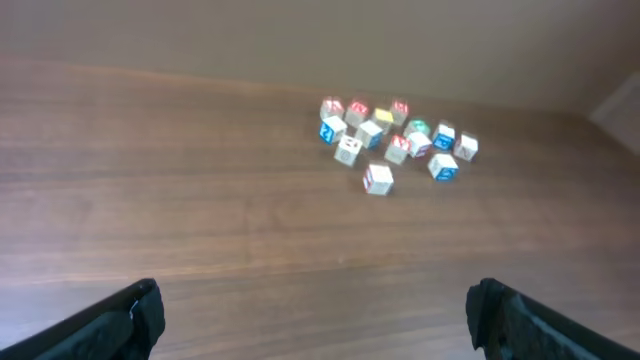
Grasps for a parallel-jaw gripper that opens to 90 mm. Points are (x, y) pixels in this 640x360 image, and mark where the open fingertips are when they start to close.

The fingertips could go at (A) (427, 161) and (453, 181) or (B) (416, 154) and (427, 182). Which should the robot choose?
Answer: A

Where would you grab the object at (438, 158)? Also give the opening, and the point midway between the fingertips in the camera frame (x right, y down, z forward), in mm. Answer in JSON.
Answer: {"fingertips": [[428, 154], [452, 188]], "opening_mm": 78, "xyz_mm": [195, -16, 531]}

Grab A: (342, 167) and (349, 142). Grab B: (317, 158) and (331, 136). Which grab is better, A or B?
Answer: A

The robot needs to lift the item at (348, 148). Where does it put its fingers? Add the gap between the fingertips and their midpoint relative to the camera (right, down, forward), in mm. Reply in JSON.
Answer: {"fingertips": [[330, 148], [362, 161]], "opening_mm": 52, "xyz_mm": [39, -40, 499]}

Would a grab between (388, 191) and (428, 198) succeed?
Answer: No

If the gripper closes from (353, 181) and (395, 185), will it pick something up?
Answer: Yes

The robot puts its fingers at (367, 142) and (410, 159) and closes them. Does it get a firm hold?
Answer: No

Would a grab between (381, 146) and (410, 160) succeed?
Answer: Yes

